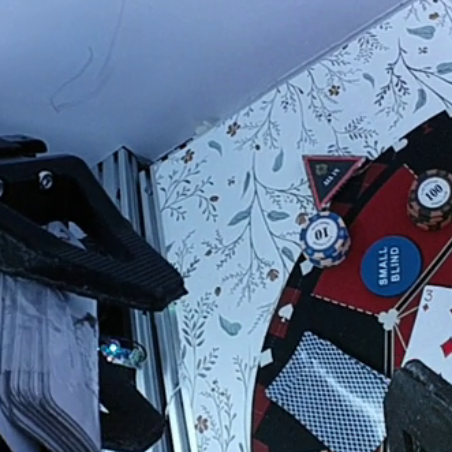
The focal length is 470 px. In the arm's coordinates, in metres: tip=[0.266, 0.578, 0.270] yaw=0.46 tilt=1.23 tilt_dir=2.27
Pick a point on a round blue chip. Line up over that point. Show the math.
Round blue chip: at (391, 262)
Where the gripper would land: (410, 437)
Error right in the picture ~ 0.014 m, ignoring height (the point only appears left of the landing spot because of the viewpoint)
Error up in the picture ~ 0.132 m
Picture right, in the arm's axes = (cos(yaw), sin(yaw)) = (cos(0.46), sin(0.46)) = (0.896, 0.444)
Picture up, in the arm's axes = (-sin(yaw), cos(yaw)) = (-0.444, 0.896)
Move = error right * picture right + error up * picture up = 0.014 * (0.896, 0.444) + 0.132 * (-0.444, 0.896) = (-0.046, 0.124) m
Target = tip + move = (0.266, 0.578) + (-0.046, 0.124) = (0.220, 0.702) m
Distance to move = sqrt((-0.046)**2 + 0.124**2) = 0.132 m
Lined up already (within 0.02 m)? 0.132 >= 0.02, so no
